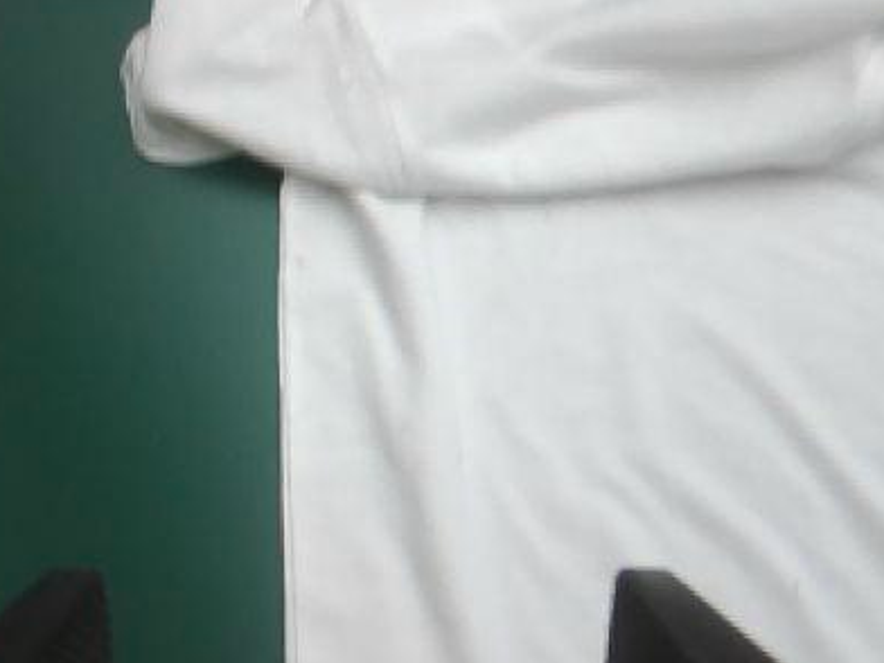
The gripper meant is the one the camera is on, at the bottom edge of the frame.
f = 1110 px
The move that takes the tool tip to the sleeve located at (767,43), in its own frame, is 172mm to the right, 28mm up and 376mm forward.
For the fingertips to be even with the T-shirt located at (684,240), the arm must advance 354mm.
To line up with the T-shirt, the gripper must shift right.
